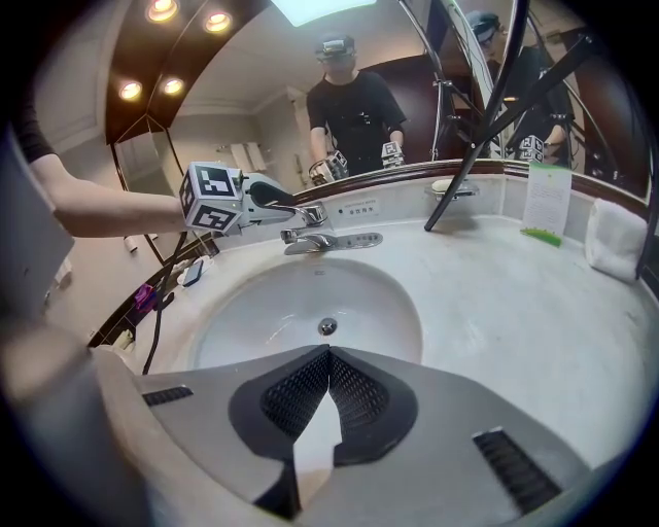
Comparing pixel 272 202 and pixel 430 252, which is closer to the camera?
pixel 430 252

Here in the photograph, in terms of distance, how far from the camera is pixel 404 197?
1.081ft

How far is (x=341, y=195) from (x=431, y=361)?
0.388 m

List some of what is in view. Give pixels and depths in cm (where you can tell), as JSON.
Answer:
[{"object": "basin", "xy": [268, 309], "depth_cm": 37.7}, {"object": "faucet", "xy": [311, 237]}, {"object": "folded towel", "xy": [616, 252]}, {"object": "card", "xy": [546, 201]}]

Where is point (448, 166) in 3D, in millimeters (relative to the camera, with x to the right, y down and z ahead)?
(251, -216, 249)

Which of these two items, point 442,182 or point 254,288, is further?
point 254,288

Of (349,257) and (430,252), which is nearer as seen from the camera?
(430,252)

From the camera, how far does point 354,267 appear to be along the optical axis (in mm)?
298

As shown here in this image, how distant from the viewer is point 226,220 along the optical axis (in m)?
0.199

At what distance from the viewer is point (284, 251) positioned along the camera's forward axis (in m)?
0.443

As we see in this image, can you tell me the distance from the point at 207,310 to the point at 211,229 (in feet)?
0.769

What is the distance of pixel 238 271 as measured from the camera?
454 mm

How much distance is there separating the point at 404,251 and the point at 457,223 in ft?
0.543

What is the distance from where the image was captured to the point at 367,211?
387 mm

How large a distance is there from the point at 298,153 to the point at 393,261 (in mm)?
1962

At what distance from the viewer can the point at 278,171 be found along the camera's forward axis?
1.755 m

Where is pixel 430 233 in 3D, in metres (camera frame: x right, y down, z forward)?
(0.210, -0.071, 0.289)

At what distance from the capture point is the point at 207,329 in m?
0.285
